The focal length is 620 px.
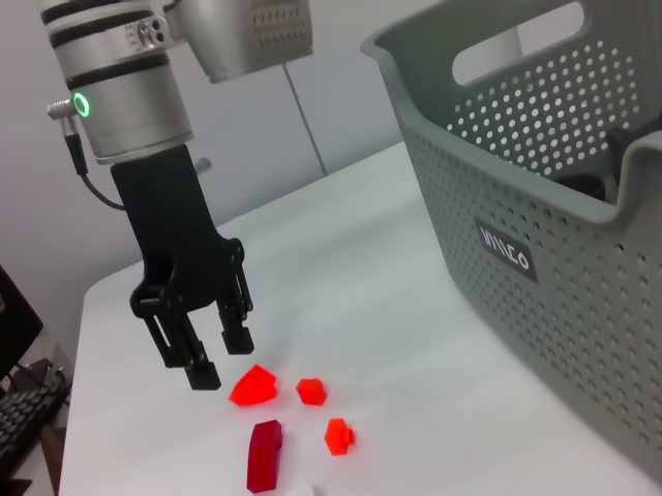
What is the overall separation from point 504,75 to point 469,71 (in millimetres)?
312

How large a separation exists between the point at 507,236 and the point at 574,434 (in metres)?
0.117

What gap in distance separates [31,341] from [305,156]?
0.508 metres

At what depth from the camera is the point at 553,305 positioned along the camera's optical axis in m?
0.301

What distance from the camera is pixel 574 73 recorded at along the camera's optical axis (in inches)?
19.05

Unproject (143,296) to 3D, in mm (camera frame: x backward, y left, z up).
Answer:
(-382, 118, -28)

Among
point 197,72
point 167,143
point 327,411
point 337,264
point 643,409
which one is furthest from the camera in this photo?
point 197,72

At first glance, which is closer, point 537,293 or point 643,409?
point 643,409

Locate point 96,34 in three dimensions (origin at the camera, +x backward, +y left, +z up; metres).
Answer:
(-0.328, 0.125, 0.112)

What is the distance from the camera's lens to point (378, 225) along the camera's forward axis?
609 millimetres

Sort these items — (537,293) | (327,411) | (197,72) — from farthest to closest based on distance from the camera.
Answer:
(197,72) > (327,411) > (537,293)

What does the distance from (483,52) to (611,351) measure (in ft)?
1.873

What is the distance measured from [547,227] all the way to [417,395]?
17.2 centimetres

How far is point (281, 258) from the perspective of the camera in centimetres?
62.1

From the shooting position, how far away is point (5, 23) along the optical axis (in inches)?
24.54

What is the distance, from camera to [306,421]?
1.369 feet

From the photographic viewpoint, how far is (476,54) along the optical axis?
763 millimetres

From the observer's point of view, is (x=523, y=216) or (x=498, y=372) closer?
(x=523, y=216)

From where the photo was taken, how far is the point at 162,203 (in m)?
0.367

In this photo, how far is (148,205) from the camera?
36.6cm

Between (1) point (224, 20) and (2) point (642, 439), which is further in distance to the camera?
(1) point (224, 20)

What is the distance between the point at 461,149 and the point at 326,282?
266 millimetres

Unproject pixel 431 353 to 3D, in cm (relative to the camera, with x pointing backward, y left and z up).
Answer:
(-42.9, -6.5, -7.1)
